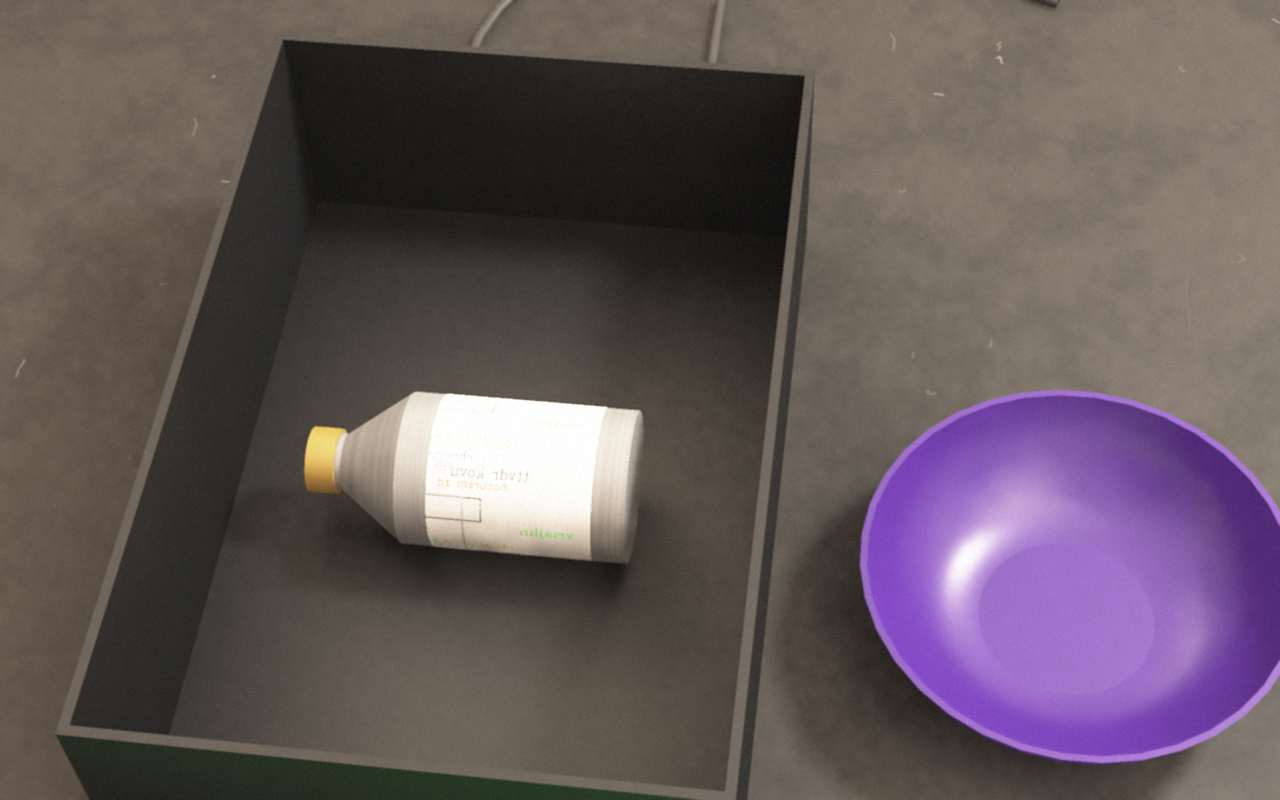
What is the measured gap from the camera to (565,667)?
38.51 inches

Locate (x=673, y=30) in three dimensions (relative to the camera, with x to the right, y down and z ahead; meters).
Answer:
(0.019, -0.206, 1.219)

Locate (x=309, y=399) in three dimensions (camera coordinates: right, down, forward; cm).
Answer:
(-16.2, 0.0, 107.1)

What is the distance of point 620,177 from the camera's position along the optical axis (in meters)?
1.10

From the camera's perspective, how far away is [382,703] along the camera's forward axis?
3.182 feet

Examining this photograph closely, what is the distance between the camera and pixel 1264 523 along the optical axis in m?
0.97

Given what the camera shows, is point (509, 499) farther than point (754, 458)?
No

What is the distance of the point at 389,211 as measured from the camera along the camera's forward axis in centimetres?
114.2

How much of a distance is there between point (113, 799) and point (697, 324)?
378 millimetres

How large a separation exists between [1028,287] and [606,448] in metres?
0.26

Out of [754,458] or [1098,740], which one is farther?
[754,458]

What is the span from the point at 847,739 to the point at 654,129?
1.033ft

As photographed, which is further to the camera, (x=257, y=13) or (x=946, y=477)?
(x=257, y=13)

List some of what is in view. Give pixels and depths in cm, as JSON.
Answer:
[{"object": "bottle", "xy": [491, 474], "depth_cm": 96.4}]

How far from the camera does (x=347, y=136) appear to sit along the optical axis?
110.4 cm

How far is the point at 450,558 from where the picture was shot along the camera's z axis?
39.92 inches

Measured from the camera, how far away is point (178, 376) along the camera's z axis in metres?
0.94

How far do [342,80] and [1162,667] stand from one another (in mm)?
477
